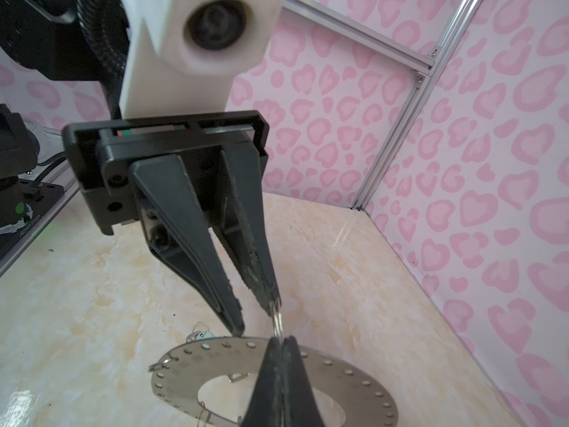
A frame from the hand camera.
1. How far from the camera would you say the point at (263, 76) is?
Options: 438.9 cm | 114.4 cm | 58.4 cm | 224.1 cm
58.4 cm
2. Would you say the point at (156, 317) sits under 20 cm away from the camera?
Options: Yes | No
No
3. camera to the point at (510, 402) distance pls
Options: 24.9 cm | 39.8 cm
39.8 cm
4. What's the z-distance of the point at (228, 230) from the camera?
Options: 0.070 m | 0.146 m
0.146 m
